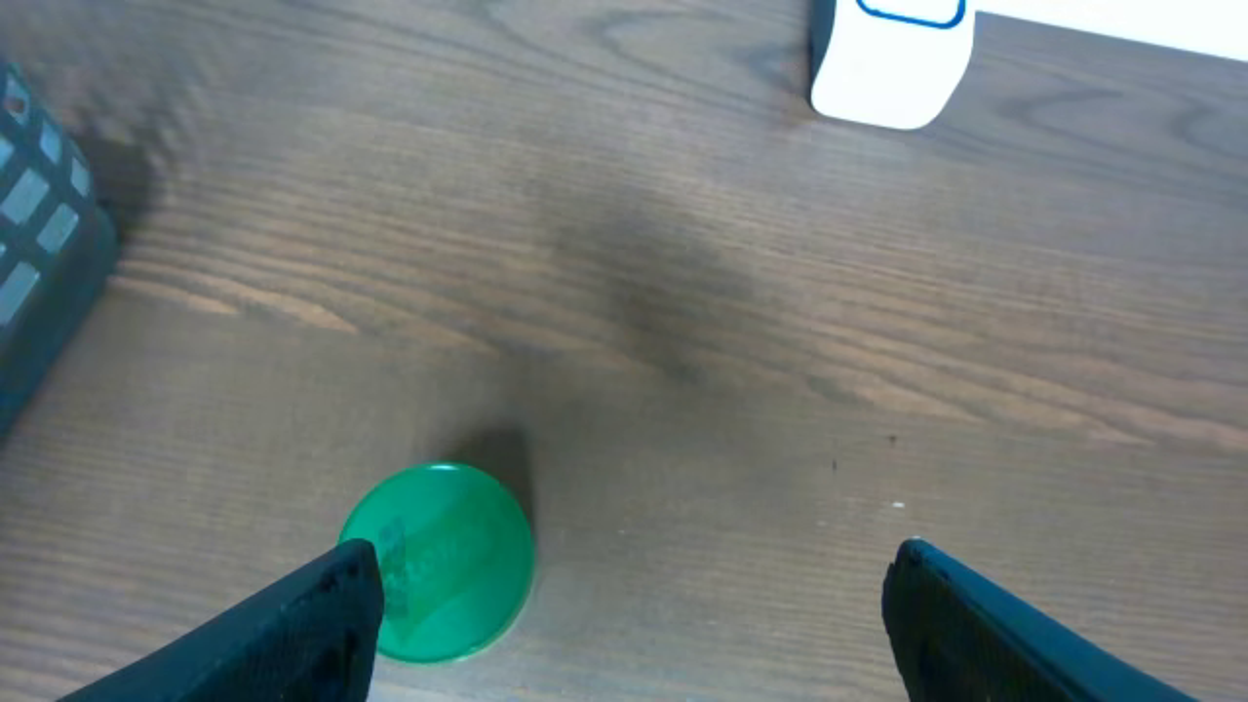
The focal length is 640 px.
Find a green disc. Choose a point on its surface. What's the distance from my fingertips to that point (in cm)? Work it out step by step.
Where the fingertips would meet: at (622, 575), depth ≈ 9.5 cm
Green disc: at (439, 517), depth ≈ 21.3 cm
Forward = object depth − fingertip depth = 21.3 − 9.5 = 11.8 cm
Right of the fingertips ≈ -6.3 cm
Down from the fingertips ≈ 2.2 cm
Straight-line distance = √(forward² + right² + down²) = √(11.8² + (-6.3)² + 2.2²) = 13.6 cm
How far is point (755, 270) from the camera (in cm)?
37.1
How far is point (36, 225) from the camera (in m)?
0.258
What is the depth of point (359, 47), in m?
0.397
